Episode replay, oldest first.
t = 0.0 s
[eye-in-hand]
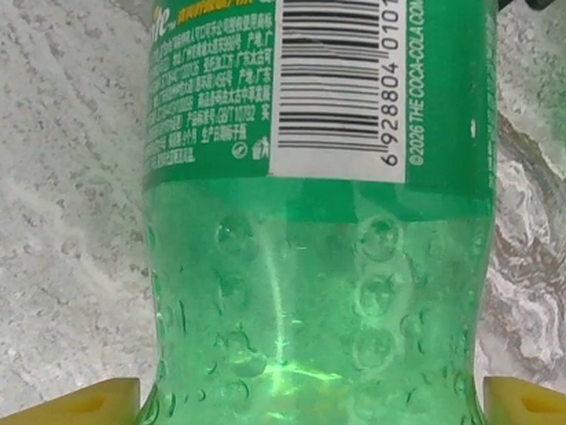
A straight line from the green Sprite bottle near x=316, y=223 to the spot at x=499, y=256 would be thirteen centimetres long.
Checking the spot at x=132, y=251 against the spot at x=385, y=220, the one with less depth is the spot at x=385, y=220.
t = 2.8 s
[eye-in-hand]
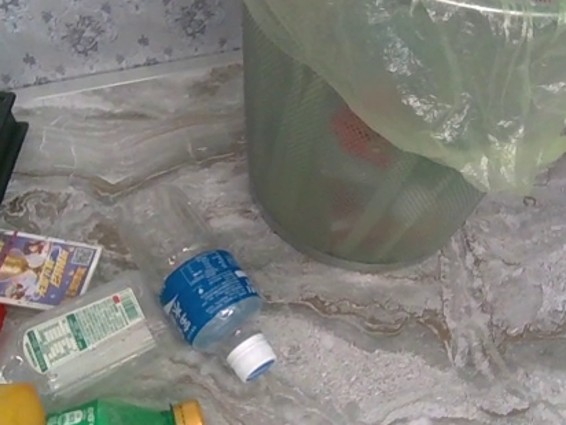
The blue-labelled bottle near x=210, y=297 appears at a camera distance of thirty-seven centimetres.
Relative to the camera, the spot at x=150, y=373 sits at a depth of forty centimetres.
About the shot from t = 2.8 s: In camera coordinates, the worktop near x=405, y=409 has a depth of forty centimetres.
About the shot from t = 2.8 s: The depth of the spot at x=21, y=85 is fifty-seven centimetres.
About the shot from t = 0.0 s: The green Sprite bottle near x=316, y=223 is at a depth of seven centimetres.
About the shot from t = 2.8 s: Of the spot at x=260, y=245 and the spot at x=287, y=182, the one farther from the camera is the spot at x=260, y=245.
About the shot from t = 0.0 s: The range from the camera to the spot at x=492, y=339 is eighteen centimetres.
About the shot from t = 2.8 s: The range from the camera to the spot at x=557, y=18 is twenty-two centimetres.
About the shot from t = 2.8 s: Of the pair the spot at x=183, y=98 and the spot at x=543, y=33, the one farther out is the spot at x=183, y=98.
